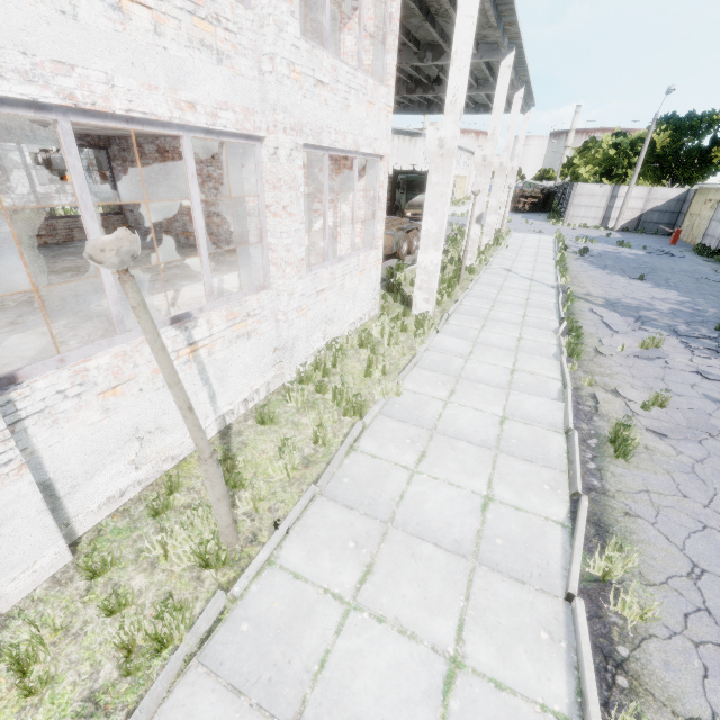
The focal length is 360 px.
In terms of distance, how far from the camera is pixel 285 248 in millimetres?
5762

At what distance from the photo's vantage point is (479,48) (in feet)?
43.2

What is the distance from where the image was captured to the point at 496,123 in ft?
45.4

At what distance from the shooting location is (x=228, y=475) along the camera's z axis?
457 cm

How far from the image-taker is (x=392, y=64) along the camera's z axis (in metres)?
7.97

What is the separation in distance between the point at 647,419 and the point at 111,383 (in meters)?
8.36

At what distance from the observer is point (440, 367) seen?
7914mm

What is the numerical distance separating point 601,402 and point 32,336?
986 centimetres

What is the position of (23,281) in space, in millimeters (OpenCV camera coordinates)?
(-7531, -1748, 8047)

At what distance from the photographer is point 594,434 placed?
6.04 metres

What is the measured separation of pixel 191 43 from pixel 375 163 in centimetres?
575

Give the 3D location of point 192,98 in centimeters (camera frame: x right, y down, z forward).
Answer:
(-185, -289, 398)

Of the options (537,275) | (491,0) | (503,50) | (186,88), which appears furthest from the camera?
(537,275)

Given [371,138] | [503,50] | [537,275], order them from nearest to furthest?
[371,138] < [503,50] < [537,275]

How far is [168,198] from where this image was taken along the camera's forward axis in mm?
12281

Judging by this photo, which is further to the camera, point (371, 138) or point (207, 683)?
point (371, 138)

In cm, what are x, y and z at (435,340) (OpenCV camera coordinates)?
(191, -49, 905)

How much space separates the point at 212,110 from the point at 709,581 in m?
7.65

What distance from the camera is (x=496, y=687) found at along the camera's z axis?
9.77 feet

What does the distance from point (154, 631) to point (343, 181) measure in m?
9.56

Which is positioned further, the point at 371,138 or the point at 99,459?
the point at 371,138

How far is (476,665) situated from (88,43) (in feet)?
20.5
